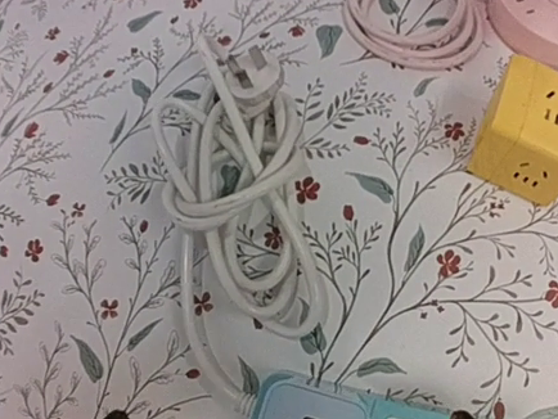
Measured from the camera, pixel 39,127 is 32 cm away.
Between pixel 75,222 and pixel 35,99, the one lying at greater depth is pixel 35,99.
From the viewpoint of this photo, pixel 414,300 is 24 cm away.
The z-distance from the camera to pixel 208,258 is 26 cm.
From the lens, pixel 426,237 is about 25 cm away.
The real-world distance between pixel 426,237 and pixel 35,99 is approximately 33 cm.
